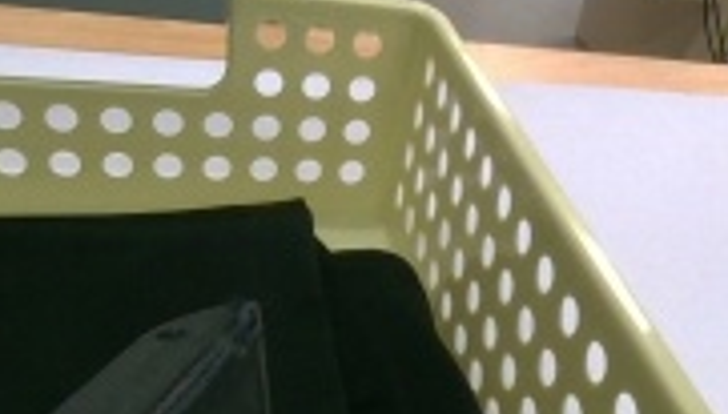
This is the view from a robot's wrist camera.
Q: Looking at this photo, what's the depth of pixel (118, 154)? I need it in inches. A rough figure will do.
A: The depth is 12 in.
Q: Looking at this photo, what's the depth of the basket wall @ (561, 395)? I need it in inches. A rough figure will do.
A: The depth is 7 in.
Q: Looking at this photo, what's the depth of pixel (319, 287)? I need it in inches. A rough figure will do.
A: The depth is 9 in.
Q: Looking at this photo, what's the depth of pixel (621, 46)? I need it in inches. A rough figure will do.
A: The depth is 79 in.
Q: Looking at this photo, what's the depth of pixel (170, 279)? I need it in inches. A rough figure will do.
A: The depth is 9 in.
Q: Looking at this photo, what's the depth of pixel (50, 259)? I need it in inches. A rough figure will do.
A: The depth is 9 in.
